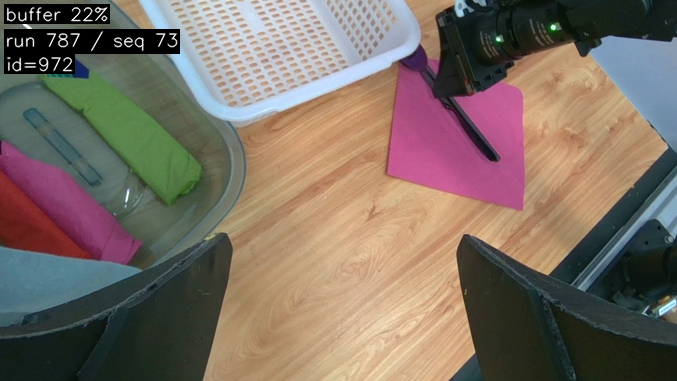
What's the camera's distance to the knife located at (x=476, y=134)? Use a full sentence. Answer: The knife located at (x=476, y=134) is at a depth of 556 millimetres.
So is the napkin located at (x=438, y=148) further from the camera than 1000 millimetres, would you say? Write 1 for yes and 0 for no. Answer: 0
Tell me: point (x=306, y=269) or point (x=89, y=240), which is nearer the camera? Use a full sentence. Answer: Between point (x=306, y=269) and point (x=89, y=240), the lens is nearest to point (x=89, y=240).
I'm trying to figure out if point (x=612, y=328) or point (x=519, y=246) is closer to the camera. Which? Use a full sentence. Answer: In the comparison between point (x=612, y=328) and point (x=519, y=246), the closer to the camera is point (x=612, y=328).
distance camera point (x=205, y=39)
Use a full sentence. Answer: Relative to the camera, point (x=205, y=39) sits at a depth of 503 millimetres.
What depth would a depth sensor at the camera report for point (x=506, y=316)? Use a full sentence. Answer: Point (x=506, y=316) lies at roughly 103 millimetres from the camera.
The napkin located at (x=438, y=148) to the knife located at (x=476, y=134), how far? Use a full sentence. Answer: Between the napkin located at (x=438, y=148) and the knife located at (x=476, y=134), the distance is 61 millimetres.
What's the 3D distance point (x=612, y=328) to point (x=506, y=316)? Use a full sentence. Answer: The actual distance between point (x=612, y=328) and point (x=506, y=316) is close to 37 millimetres.
